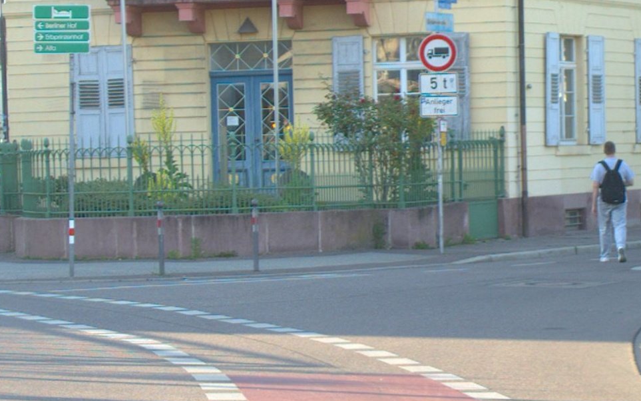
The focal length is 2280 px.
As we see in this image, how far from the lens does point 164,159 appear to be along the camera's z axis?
128ft

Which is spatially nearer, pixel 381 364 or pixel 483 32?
pixel 381 364

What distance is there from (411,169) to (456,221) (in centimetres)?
314

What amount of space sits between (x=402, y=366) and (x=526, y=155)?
21.6 m

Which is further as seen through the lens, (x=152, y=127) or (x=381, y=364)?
(x=152, y=127)

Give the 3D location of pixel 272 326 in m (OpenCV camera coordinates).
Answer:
(-0.50, 1.29, 23.59)

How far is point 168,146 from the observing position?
41.8 metres

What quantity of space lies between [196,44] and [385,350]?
71.8 feet

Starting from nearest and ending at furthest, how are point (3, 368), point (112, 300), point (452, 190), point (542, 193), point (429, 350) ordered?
point (3, 368) < point (429, 350) < point (112, 300) < point (452, 190) < point (542, 193)

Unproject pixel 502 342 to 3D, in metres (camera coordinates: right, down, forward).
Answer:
(1.67, 1.30, 21.01)

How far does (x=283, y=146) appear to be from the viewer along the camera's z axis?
41369 millimetres

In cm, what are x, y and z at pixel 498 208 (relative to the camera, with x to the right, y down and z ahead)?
(308, 13, 3942)

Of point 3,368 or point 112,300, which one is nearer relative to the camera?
point 3,368

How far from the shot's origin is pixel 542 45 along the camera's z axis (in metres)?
40.4

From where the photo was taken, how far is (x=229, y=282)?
31687 millimetres

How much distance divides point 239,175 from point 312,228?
6.81 meters

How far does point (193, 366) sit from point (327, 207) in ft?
55.9

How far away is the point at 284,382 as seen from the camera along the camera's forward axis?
57.7 ft

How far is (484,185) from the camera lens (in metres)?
38.9

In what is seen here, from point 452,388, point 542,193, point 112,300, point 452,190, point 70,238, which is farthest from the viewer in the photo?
point 542,193

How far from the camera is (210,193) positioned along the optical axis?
39002 mm

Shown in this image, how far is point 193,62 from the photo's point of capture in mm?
41628

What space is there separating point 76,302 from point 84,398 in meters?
11.8
